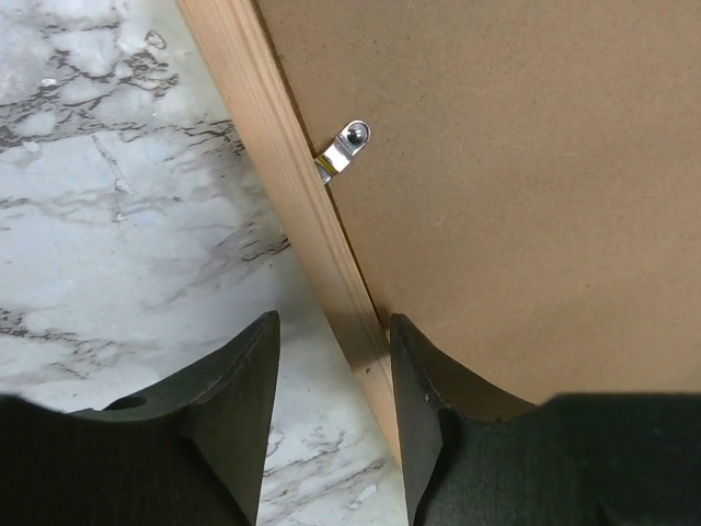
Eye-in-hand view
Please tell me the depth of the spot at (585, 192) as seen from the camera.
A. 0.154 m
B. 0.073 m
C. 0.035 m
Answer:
A. 0.154 m
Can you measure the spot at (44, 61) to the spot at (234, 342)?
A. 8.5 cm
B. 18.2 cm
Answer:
A. 8.5 cm
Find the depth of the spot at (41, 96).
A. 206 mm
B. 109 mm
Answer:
B. 109 mm
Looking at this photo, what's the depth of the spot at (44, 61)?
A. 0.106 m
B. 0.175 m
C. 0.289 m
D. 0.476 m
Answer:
A. 0.106 m
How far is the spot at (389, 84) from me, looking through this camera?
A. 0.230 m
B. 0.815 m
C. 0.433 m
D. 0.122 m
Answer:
D. 0.122 m
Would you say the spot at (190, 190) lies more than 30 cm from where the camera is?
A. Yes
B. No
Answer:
B. No
